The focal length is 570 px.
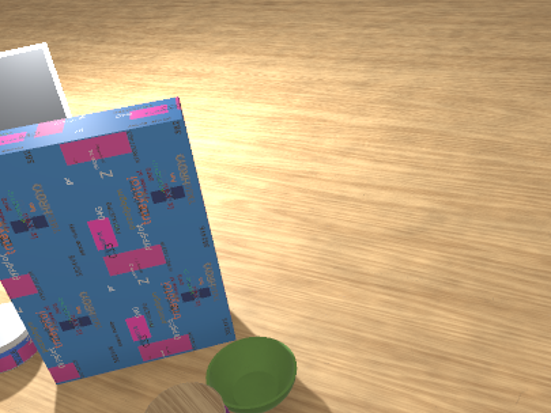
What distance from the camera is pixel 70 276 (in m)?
0.528

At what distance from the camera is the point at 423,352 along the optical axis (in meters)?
0.567

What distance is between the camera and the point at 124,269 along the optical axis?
0.537 m

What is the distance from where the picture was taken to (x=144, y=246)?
528mm

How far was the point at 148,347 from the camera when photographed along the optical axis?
1.945ft

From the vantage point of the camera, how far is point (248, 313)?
64.9 cm

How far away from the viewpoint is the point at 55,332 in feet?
1.828

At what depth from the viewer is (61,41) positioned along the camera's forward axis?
68.55 inches

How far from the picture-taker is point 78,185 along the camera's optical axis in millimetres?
483

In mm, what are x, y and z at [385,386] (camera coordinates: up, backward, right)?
(-175, -538, 107)
